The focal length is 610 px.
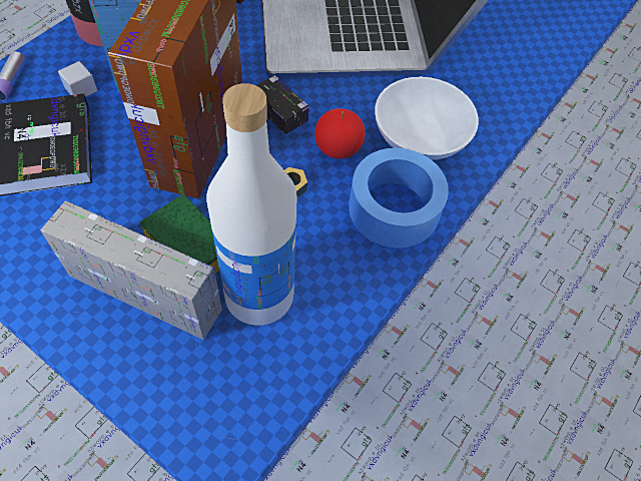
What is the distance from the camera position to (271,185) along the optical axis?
0.484 m

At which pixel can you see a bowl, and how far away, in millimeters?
(426, 116), 822 millimeters

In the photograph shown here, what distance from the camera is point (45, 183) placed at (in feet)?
2.392

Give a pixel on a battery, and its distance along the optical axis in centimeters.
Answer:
[11,73], 80.5 centimeters

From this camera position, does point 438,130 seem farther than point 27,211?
Yes

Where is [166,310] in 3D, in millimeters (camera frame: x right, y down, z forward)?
(-155, 70, 621)

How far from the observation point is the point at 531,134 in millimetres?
836

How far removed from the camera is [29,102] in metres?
0.776

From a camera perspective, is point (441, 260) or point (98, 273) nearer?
point (98, 273)

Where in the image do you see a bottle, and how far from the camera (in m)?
(252, 214), 0.490 m

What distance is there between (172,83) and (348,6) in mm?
434

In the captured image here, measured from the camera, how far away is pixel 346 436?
129.2 centimetres

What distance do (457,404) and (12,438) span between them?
3.061 ft

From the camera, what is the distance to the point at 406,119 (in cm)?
81.8

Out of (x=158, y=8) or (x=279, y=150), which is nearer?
(x=158, y=8)

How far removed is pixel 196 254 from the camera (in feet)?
2.178

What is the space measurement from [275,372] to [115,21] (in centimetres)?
45.0

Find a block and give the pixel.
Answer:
(77,79)

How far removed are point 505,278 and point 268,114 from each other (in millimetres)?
914

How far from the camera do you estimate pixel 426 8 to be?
885 millimetres

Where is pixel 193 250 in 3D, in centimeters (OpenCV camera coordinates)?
(-13.7, 1.0, 66.6)
